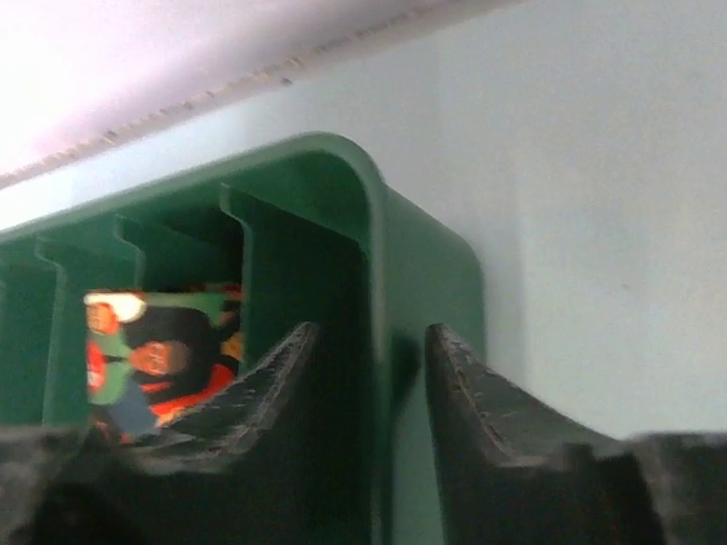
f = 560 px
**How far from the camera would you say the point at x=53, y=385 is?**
24.2 cm

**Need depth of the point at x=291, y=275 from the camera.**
18.2 cm

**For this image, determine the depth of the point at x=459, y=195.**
21.5 cm

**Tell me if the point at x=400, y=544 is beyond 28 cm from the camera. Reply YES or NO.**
NO

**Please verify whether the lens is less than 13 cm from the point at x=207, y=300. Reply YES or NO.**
NO

